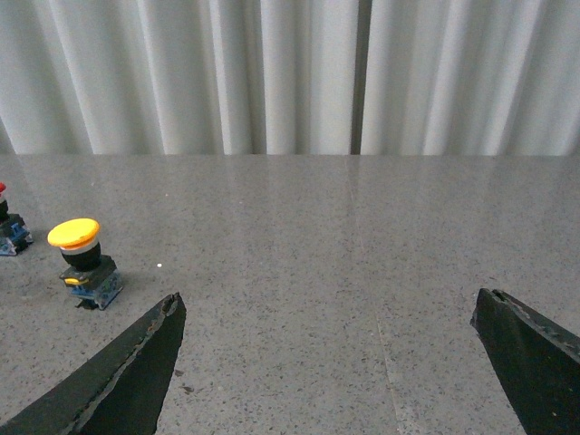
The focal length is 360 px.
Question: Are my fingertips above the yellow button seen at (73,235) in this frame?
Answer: No

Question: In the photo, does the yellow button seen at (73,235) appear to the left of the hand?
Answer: Yes

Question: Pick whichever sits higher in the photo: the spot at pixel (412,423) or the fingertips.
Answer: The fingertips

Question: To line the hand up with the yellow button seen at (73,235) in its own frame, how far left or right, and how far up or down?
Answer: Left 18.4 centimetres / down 8.5 centimetres

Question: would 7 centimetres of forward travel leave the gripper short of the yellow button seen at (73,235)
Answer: Yes

